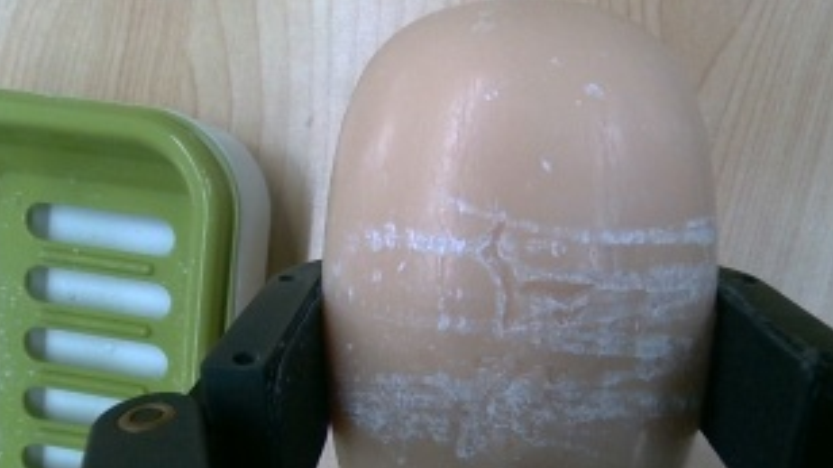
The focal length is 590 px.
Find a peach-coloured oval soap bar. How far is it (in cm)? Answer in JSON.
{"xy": [517, 279], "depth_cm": 6.9}
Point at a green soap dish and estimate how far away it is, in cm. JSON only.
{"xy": [71, 212], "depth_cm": 16.0}
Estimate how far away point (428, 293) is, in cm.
7.0
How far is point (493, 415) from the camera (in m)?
0.072
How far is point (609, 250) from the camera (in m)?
0.069
